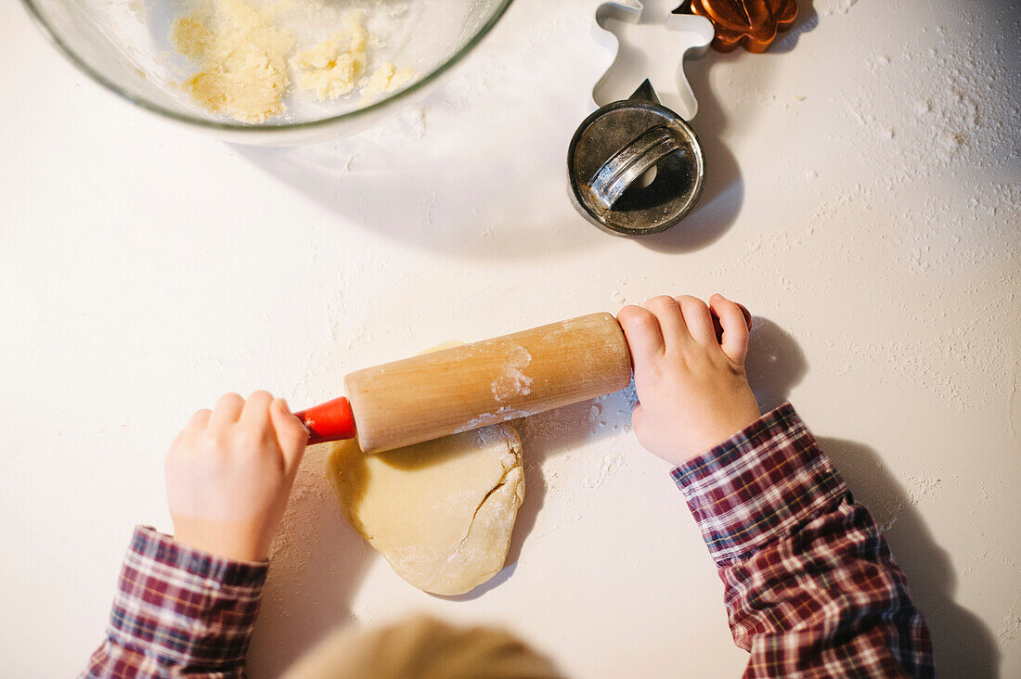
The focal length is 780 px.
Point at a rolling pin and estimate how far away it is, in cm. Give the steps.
Position in the image: (476, 384)
Endpoints: (304, 424), (626, 347)
Apparent size = √((626 - 304)² + (424 - 347)²) = 331 px
Actual size ≈ 15.7 cm
Depth = focal length · actual size / apparent size = 780 · 15.7 / 331 = 37.0 cm
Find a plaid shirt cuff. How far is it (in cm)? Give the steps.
Position in the image: (758, 485)
Endpoints: (697, 522), (818, 446)
Apparent size = √((818 - 697)² + (522 - 446)²) = 143 px
Actual size ≈ 7.1 cm
Depth = focal length · actual size / apparent size = 780 · 7.1 / 143 = 38.7 cm
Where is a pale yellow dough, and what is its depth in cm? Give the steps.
Position in the image: (435, 506)
Endpoints: (337, 497), (517, 512)
Apparent size = √((517 - 337)² + (512 - 497)²) = 181 px
Actual size ≈ 9.1 cm
Depth = focal length · actual size / apparent size = 780 · 9.1 / 181 = 39.2 cm
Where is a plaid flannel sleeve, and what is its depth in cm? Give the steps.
Position in the image: (800, 558)
Endpoints: (723, 442), (878, 675)
Apparent size = √((878 - 723)² + (675 - 442)²) = 280 px
Actual size ≈ 13.7 cm
Depth = focal length · actual size / apparent size = 780 · 13.7 / 280 = 38.2 cm
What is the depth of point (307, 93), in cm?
40.4
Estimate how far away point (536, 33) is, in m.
0.457
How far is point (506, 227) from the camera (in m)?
0.443
